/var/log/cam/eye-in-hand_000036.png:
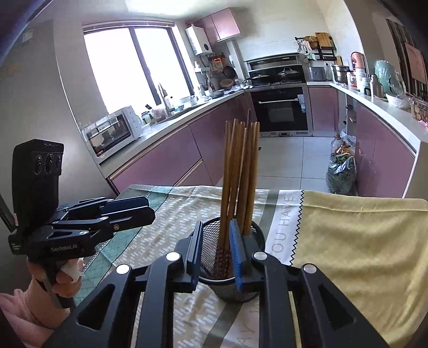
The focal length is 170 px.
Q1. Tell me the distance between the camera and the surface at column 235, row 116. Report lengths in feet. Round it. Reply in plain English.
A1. The range from the camera to the surface at column 235, row 116 is 6 ft.

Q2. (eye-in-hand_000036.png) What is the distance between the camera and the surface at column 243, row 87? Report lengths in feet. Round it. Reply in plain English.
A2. The picture puts the surface at column 243, row 87 at a depth of 7 ft.

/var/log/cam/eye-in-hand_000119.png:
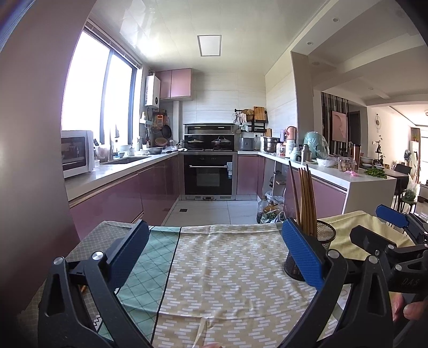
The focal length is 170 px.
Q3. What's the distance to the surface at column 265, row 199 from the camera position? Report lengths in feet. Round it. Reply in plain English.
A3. From where the picture was taken, the surface at column 265, row 199 is about 6 ft away.

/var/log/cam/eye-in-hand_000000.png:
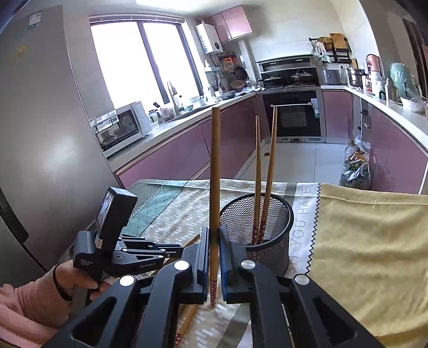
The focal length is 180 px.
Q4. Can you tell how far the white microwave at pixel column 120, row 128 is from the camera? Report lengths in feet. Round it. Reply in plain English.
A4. In this image, the depth of the white microwave at pixel column 120, row 128 is roughly 3 ft.

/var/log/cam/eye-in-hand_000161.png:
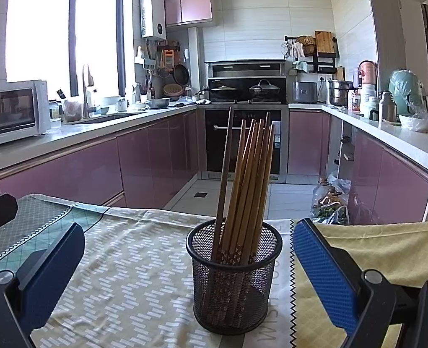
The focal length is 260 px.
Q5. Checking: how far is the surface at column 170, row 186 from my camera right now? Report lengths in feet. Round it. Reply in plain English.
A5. The depth of the surface at column 170, row 186 is 7 ft.

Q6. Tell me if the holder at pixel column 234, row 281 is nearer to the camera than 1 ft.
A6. Yes.

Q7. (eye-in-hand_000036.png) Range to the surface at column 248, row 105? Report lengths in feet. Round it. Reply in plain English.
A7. From the look of it, the surface at column 248, row 105 is 7 ft from the camera.

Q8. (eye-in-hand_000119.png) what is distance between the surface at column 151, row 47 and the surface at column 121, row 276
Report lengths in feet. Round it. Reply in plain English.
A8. A string stretched from the surface at column 151, row 47 to the surface at column 121, row 276 would measure 8 ft.

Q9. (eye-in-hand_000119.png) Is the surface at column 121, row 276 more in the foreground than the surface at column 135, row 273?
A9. Yes.

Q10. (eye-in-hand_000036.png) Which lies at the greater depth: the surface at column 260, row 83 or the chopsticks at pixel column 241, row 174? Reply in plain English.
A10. Ranking the surface at column 260, row 83 and the chopsticks at pixel column 241, row 174 by depth, the farther comes out as the surface at column 260, row 83.

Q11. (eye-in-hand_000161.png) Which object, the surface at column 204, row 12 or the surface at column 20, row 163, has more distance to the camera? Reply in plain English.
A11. Between the surface at column 204, row 12 and the surface at column 20, row 163, the more distant from the lens is the surface at column 204, row 12.

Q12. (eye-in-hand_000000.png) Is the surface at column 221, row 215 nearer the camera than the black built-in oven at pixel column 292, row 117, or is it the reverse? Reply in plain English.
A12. Of the two, the surface at column 221, row 215 and the black built-in oven at pixel column 292, row 117, the one nearest the camera is the surface at column 221, row 215.

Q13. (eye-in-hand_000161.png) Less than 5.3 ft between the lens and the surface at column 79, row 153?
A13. Yes.

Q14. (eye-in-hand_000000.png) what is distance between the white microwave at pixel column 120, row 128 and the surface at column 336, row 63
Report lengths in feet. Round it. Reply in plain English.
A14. The white microwave at pixel column 120, row 128 and the surface at column 336, row 63 are 9 ft apart.

